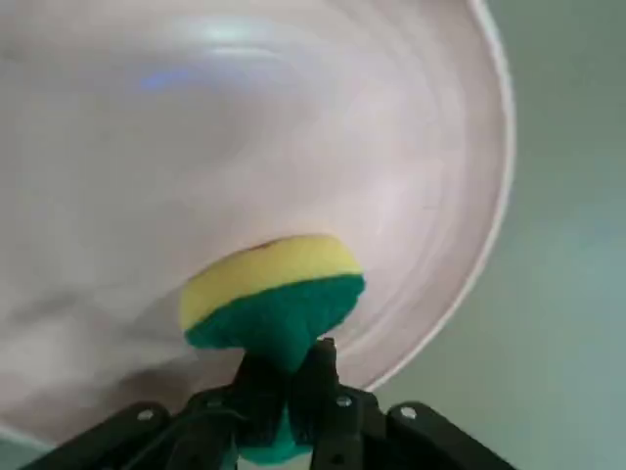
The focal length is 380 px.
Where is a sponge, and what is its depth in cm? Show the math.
Position in the image: (272, 296)
Opposite edges: (226, 256), (315, 339)
Size in the image = sqrt((315 - 226)^2 + (339 - 256)^2) = 122 px
Real size ≈ 4.6 cm
Depth = focal length * real size / size in the image = 380 * 4.6 / 122 = 14.3 cm
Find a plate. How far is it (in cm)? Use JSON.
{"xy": [179, 134], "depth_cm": 12.0}
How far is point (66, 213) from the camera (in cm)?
11.8
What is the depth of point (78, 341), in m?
0.136
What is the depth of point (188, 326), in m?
0.146
